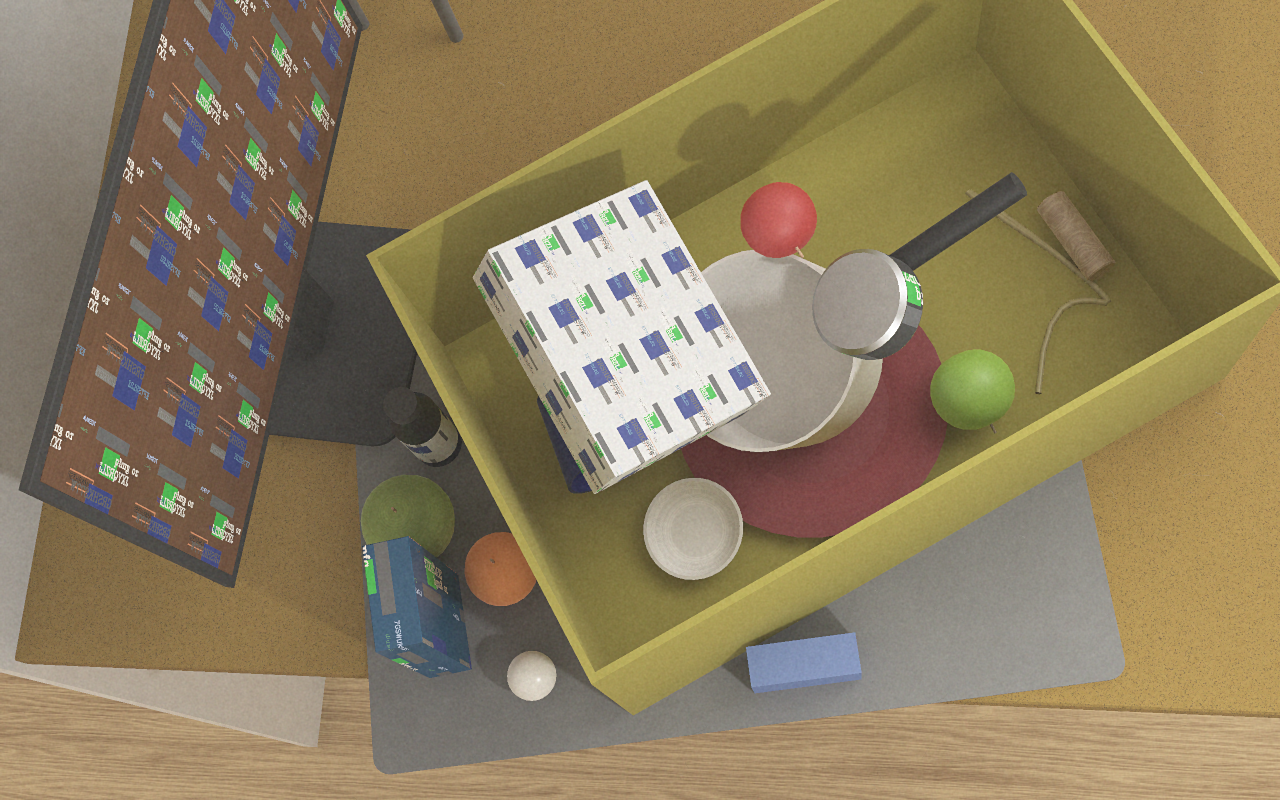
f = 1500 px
How far back from the lens is the bowl at (693, 528)? Give it in metres.
1.34

Estimate the distance that separates the block at (804, 663) and the bowl at (693, 528). Give it in metres.
0.16

How far does the camera sit from the point at (888, 561)? Give it in metres.
1.28

How far into the scene is the box at (619, 334), counting from the camera? Give it in metres.
1.19

